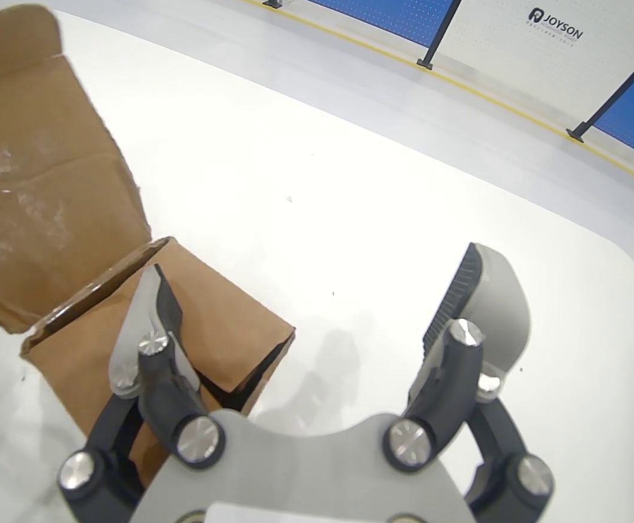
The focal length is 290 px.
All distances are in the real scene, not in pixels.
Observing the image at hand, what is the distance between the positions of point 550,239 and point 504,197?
7.7cm

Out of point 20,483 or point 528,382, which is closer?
point 20,483

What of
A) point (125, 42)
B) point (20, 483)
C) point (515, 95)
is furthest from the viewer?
point (515, 95)

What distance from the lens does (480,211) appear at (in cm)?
36.4

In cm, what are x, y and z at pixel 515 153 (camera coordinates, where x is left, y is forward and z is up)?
(-145.0, 206.5, 78.1)

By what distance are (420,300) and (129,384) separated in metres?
0.237

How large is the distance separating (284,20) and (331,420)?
3.102 meters

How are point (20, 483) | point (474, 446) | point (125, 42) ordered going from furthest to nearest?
point (125, 42)
point (474, 446)
point (20, 483)

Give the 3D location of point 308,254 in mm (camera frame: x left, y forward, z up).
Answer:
(5, 255, 8)

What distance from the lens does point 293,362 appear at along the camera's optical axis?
203 millimetres

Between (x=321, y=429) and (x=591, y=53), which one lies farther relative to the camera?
(x=591, y=53)

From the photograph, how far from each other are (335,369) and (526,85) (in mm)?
3222

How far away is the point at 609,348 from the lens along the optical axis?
0.300 metres

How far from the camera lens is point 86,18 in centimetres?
156.9

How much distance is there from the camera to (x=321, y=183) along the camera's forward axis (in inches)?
12.24

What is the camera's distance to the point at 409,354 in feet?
0.760

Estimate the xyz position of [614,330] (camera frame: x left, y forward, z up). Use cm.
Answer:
(-32.9, 31.8, -7.6)

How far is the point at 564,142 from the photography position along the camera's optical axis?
96.48 inches

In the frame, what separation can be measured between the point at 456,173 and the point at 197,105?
351 millimetres

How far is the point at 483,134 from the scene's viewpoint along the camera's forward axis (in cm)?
208.2

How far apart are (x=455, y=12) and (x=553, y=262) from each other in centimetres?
278.6

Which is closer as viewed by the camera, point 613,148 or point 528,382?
point 528,382

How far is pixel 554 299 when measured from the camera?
315mm
